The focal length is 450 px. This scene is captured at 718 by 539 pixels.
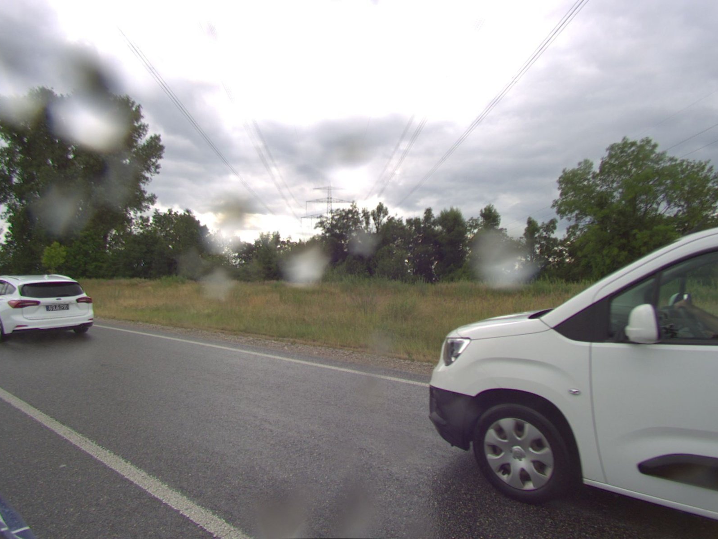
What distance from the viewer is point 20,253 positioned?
69.7m

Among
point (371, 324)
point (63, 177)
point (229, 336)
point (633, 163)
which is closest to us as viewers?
point (229, 336)

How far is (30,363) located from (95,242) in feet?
215

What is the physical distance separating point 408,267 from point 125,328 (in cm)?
3328

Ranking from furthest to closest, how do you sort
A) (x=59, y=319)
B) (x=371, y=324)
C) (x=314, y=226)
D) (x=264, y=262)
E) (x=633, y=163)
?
(x=314, y=226), (x=264, y=262), (x=633, y=163), (x=371, y=324), (x=59, y=319)

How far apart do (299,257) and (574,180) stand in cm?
3436

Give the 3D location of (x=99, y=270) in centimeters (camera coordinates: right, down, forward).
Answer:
(-3844, 9, 6460)

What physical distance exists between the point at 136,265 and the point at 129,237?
13.4m

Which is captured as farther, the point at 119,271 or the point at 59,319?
the point at 119,271

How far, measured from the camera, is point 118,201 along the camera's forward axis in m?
64.3

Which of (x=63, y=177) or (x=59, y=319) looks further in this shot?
(x=63, y=177)

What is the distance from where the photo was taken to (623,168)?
42287 mm

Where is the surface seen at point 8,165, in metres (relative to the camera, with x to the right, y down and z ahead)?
(-58.43, -16.88, 71.81)

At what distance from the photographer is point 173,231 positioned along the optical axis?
60396mm

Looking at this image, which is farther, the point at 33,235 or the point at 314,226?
the point at 33,235

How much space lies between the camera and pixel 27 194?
70.8 meters

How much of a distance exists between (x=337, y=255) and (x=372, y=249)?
5.69 m

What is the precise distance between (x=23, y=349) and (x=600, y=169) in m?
45.5

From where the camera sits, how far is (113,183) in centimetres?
6555

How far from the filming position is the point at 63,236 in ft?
205

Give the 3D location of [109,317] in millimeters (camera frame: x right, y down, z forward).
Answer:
(-5340, 1005, 9332)

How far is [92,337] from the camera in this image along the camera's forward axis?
32.6 ft

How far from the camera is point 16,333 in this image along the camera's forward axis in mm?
8572
